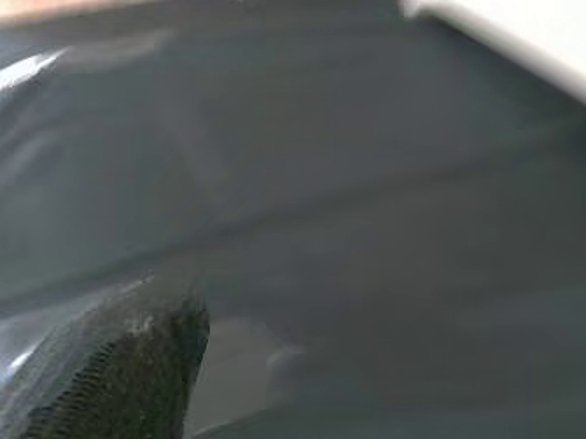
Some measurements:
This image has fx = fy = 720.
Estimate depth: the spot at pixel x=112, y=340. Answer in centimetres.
8.1 cm
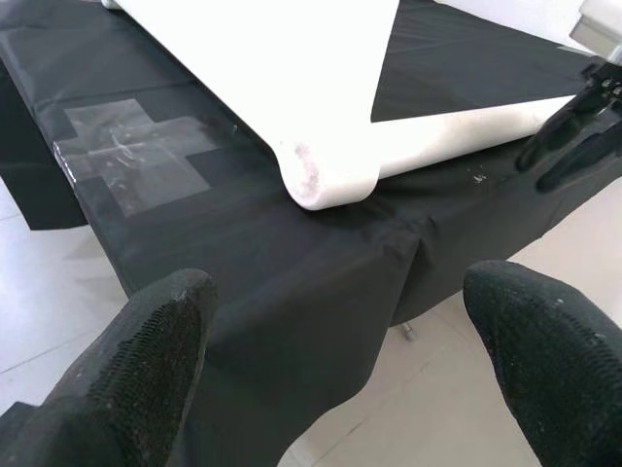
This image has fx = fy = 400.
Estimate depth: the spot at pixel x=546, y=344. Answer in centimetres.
7.2 cm
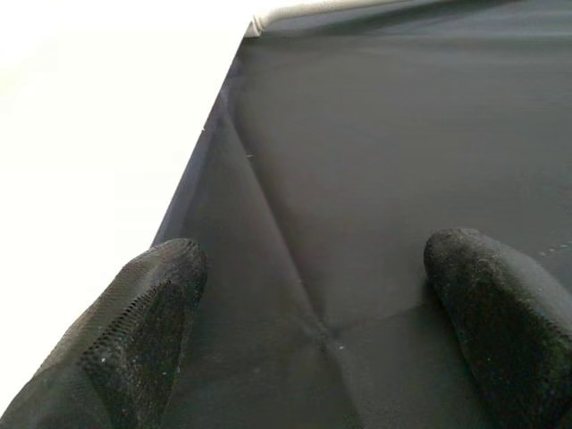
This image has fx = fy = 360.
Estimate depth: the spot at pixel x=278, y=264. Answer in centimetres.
11.0 cm
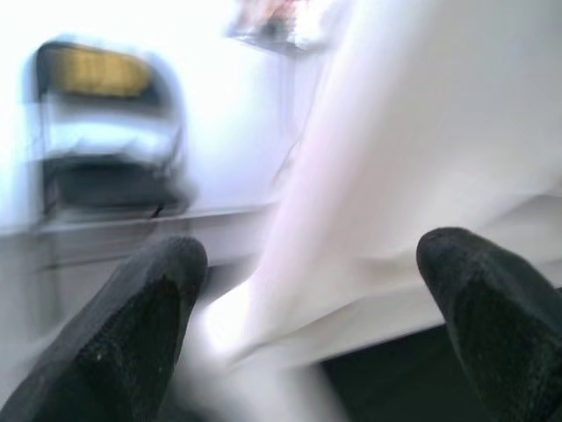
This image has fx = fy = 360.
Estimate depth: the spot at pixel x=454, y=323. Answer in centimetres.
8.2 cm
